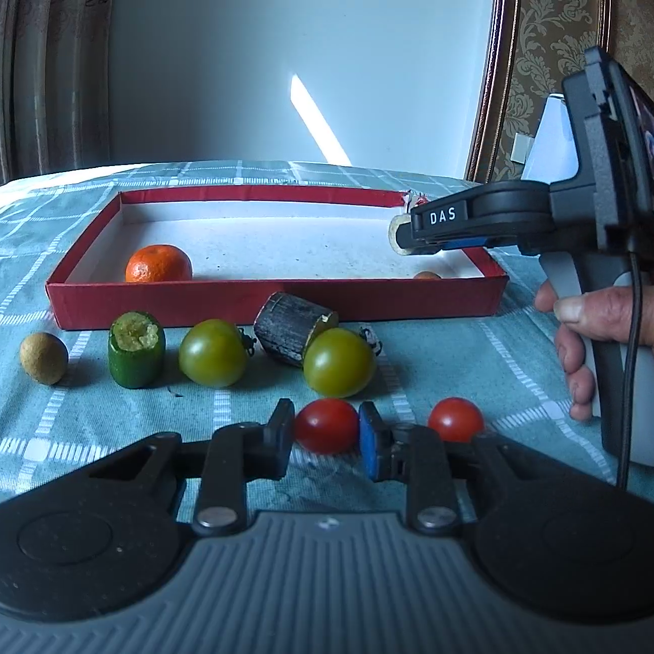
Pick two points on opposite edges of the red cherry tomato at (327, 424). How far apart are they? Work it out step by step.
Actual span ≈ 2.3 cm
Opposite edges: (327, 398), (327, 455)
Apparent span = 455 - 398 = 57 px
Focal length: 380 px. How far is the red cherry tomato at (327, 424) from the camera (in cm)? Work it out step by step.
Distance from the camera = focal length × actual span / apparent span = 380 × 2.3 / 57 = 15.3 cm
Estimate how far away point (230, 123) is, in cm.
105.6
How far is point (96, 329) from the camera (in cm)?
20.2
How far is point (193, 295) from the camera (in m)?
0.20
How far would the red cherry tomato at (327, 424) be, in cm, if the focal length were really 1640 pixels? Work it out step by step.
Distance from the camera = focal length × actual span / apparent span = 1640 × 2.3 / 57 = 66.2 cm
